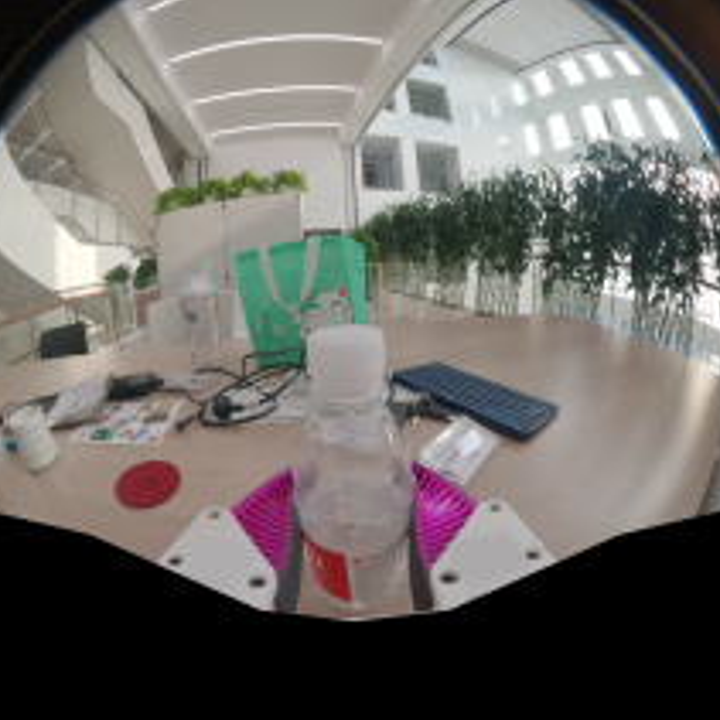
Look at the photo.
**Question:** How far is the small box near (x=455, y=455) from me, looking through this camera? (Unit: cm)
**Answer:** 27.5 cm.

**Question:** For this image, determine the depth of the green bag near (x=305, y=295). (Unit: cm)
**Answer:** 55.4 cm.

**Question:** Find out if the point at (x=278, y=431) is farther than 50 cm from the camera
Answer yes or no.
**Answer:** No.

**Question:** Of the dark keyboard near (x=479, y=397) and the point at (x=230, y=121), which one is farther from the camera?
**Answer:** The point at (x=230, y=121).

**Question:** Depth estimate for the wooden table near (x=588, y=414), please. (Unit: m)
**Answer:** 0.342 m.

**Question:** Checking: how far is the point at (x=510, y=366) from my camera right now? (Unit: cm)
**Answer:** 56.4 cm.

